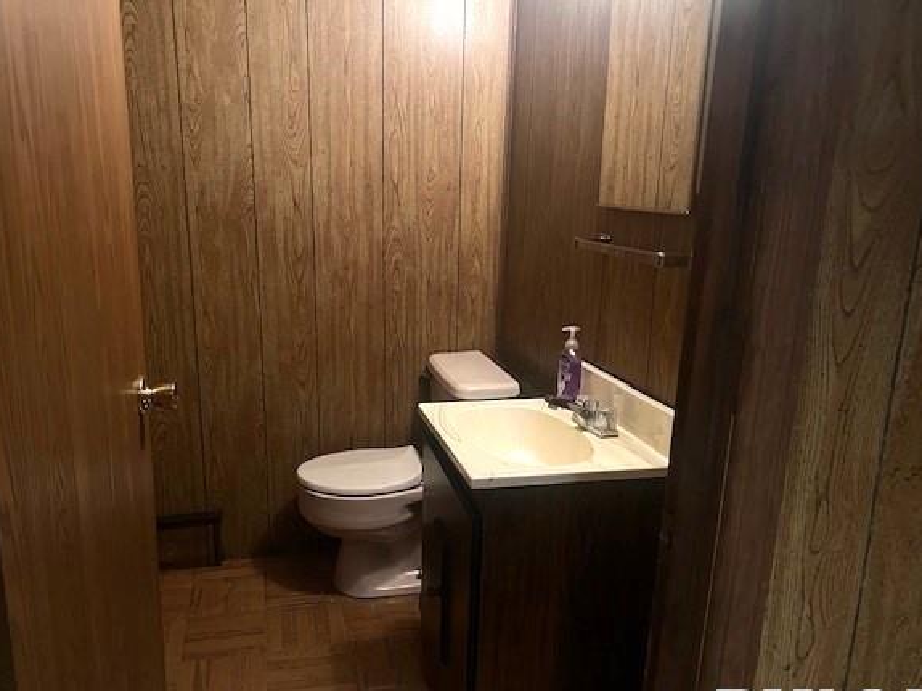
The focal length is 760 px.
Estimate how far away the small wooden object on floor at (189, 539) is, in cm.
279.3
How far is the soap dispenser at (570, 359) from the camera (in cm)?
203.9
